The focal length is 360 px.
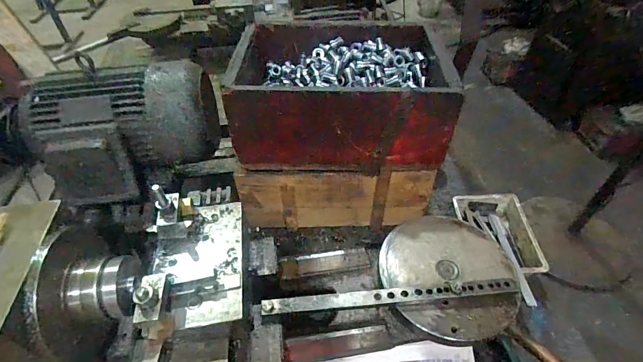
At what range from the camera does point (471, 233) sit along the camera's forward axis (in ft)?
1.818

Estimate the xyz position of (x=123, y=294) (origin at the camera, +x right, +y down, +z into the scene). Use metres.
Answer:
(-0.221, 0.126, 0.402)

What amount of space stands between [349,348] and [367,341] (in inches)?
1.01

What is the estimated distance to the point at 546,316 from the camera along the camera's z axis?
599 mm

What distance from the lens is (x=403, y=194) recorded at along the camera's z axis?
65.6 centimetres

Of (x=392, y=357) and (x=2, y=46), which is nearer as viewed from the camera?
(x=392, y=357)

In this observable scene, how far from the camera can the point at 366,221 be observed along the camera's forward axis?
28.47 inches

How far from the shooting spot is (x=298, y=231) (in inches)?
28.65

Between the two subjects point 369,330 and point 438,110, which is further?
point 438,110

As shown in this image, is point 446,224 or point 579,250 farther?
point 579,250

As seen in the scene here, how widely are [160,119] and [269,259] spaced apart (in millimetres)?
313

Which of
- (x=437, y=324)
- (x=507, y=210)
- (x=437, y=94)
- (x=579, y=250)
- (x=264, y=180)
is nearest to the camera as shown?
(x=437, y=324)

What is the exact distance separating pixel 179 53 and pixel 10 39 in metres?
0.482

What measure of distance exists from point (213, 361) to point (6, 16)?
799 millimetres

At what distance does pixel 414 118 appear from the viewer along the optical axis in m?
0.542

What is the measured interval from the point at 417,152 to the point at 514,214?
282 millimetres

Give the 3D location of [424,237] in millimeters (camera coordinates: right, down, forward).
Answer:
(157, 86, 545)

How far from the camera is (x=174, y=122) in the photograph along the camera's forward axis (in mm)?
627

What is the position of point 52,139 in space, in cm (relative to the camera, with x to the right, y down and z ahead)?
(-41.7, -6.5, 55.8)

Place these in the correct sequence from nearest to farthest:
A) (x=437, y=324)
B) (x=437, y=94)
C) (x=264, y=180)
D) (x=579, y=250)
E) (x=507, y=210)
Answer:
(x=437, y=324) < (x=437, y=94) < (x=264, y=180) < (x=507, y=210) < (x=579, y=250)

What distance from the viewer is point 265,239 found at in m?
0.548

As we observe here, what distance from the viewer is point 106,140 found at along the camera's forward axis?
22.78 inches

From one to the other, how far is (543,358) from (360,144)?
0.374 meters
